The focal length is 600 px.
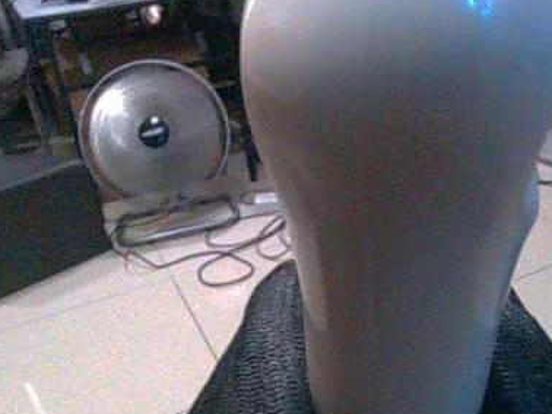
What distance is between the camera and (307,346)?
0.064 metres

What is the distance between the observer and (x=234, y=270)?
161.1 cm

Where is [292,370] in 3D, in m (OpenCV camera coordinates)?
(0.002, 0.018, 0.064)

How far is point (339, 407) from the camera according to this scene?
0.061 m

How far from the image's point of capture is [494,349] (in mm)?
67

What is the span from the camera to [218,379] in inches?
2.96

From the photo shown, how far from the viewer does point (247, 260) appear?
5.417ft

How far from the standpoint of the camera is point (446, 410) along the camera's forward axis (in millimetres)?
59

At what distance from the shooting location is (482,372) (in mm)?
61

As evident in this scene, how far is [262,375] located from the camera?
6.3 centimetres
